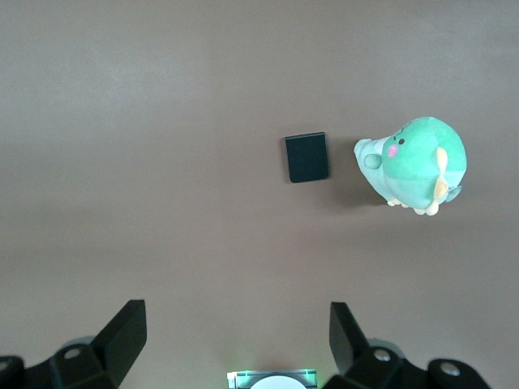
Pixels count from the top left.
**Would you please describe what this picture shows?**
A dark square block and a mint-green and white plush toy with pink cheeks sit on a plain greyish-beige surface, with two black gripper fingers and a partly visible white and teal object at the bottom edge.

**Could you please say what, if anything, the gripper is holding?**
The gripper does not appear to be holding anything.

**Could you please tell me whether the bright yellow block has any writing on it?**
The block is dark, not yellow.

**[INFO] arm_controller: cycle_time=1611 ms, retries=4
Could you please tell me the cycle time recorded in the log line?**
The recorded cycle time is 1611 ms.

**open gripper how much for the object at column 306, row 157? Report lengths in meters. Round it.**
about 0.07 m

